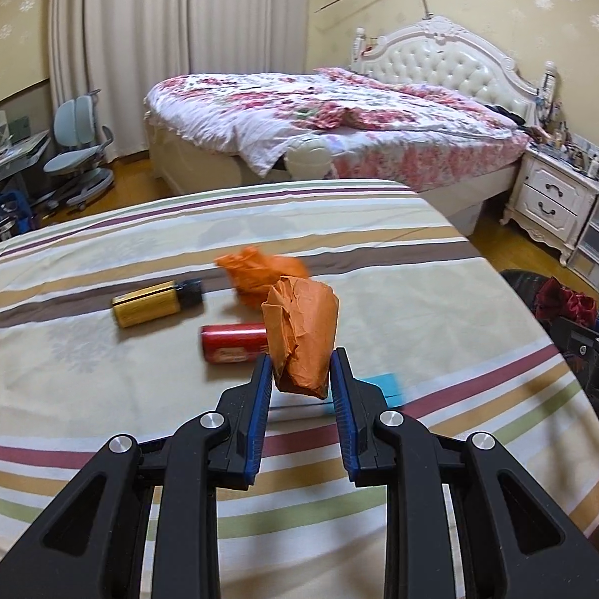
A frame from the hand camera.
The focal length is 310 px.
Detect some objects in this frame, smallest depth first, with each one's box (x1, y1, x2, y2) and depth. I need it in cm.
- red cylinder: [200, 323, 268, 363]; 17.4 cm
- light blue office chair: [44, 91, 114, 210]; 155.8 cm
- bed: [145, 15, 537, 221]; 168.3 cm

